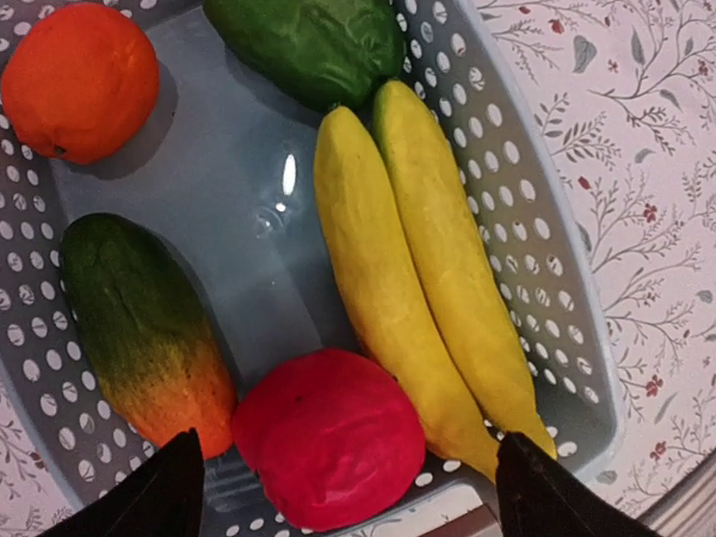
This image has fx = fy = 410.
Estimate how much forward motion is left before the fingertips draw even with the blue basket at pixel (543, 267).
0.068 meters

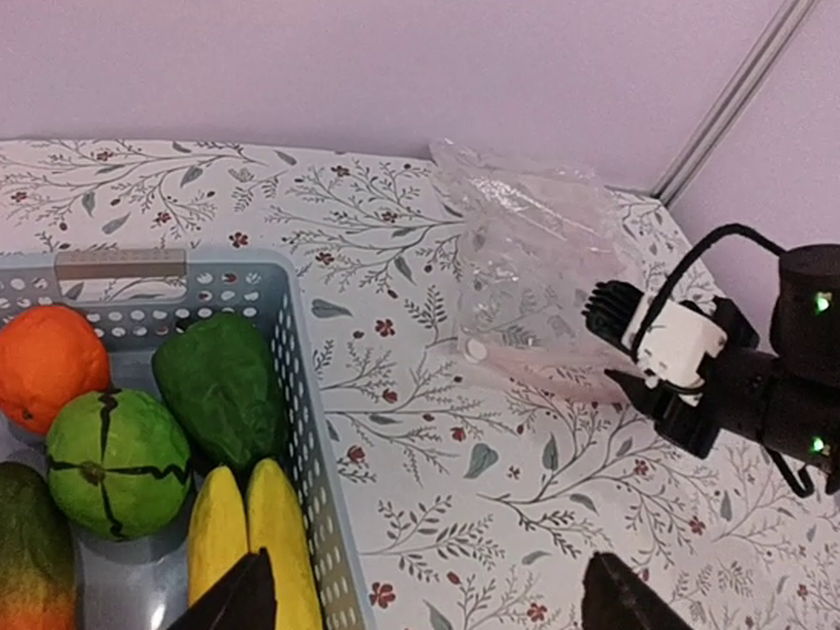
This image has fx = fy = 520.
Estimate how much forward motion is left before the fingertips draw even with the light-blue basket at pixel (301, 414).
0.157 meters

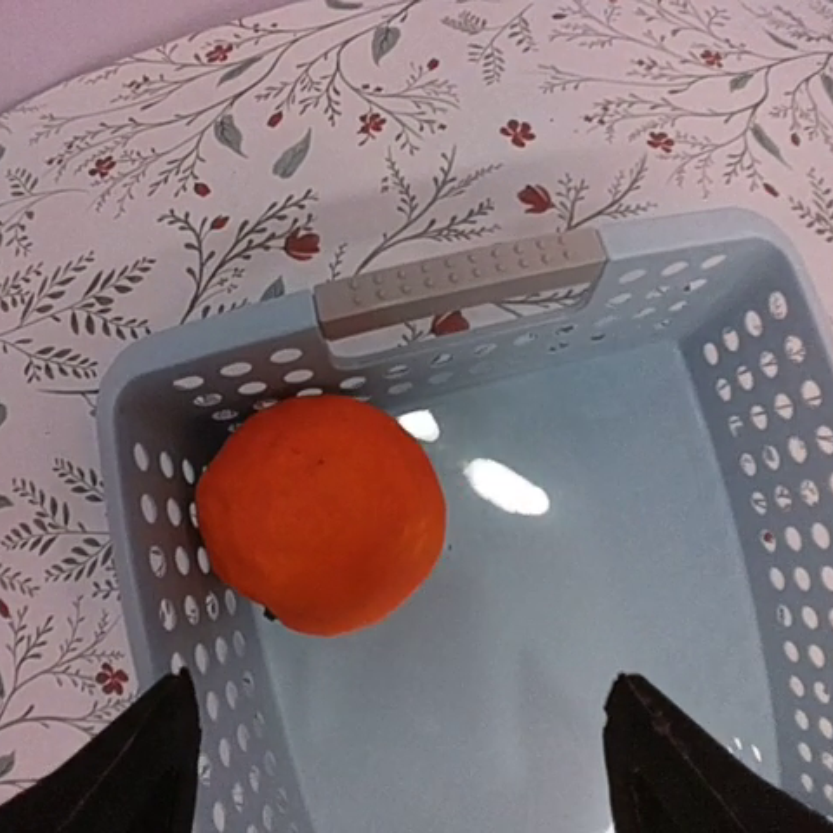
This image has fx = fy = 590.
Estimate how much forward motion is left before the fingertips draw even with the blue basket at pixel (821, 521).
0.062 meters

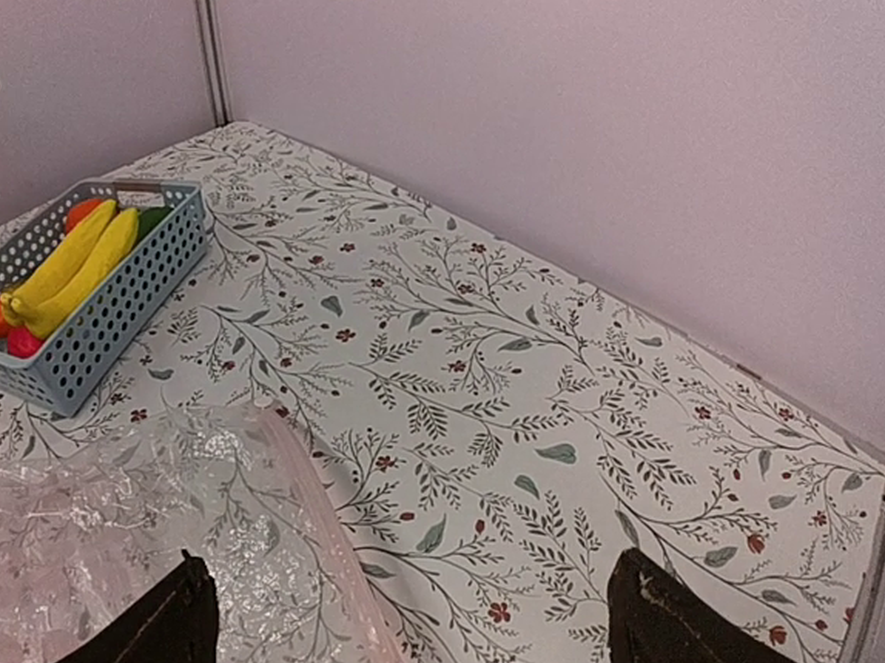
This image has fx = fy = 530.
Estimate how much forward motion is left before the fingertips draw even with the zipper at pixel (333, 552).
0.162 meters

